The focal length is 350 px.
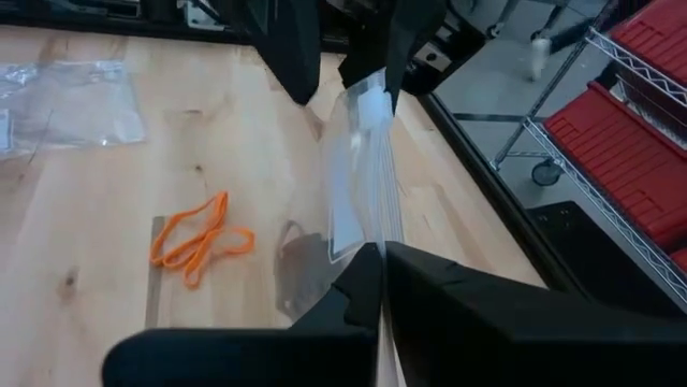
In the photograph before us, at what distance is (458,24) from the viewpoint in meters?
0.20

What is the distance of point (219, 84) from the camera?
45.3 cm

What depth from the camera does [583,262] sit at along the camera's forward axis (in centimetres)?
59.9

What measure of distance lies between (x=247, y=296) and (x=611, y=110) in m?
1.33

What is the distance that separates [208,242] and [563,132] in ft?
4.30

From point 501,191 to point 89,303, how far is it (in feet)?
1.34

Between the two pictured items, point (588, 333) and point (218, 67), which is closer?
point (588, 333)

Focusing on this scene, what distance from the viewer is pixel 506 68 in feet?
8.87

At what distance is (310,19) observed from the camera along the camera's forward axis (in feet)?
0.42

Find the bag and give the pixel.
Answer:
(365, 184)

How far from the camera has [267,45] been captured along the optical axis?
13.5 centimetres

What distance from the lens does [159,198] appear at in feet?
1.03

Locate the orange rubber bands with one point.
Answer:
[201, 244]

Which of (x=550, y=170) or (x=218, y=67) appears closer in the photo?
(x=218, y=67)

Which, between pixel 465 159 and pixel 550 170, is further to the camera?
pixel 550 170

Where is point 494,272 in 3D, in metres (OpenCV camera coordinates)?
(0.148, 0.076, 0.345)

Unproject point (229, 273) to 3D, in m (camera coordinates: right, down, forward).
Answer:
(-0.094, 0.062, 0.281)

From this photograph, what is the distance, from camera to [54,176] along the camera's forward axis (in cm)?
30.4

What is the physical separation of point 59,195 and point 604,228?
130.2 centimetres
